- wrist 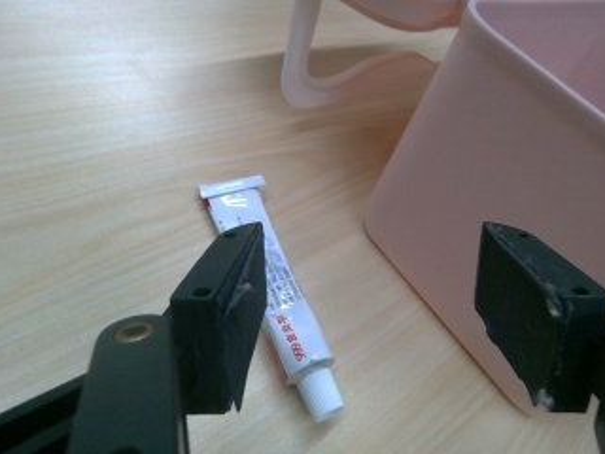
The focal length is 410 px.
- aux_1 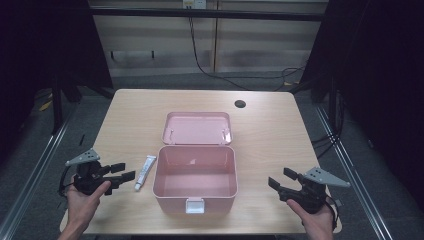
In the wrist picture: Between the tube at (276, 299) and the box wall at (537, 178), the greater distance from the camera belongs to the tube.
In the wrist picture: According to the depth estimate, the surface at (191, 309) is 7.0 centimeters from the camera.
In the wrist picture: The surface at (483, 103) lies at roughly 15.1 centimeters from the camera.
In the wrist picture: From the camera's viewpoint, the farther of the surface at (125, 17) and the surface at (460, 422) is the surface at (125, 17).
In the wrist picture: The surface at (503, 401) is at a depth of 19.7 centimeters.
